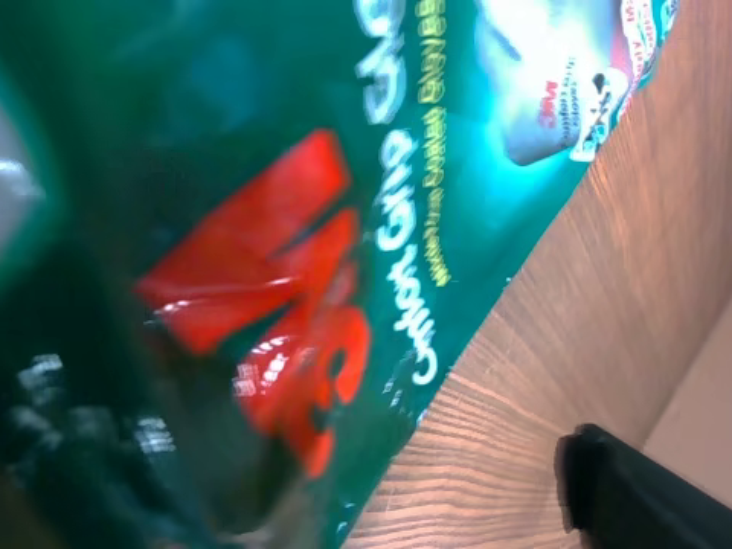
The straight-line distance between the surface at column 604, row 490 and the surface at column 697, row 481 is 740 mm.
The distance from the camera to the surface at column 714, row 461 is 647 mm.
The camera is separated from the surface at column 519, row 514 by 407 mm.
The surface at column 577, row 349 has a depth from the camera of 332 mm.
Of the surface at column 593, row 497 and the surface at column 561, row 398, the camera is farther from the surface at column 561, row 398.
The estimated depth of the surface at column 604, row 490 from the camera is 84 mm.
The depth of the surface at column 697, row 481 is 649 mm.
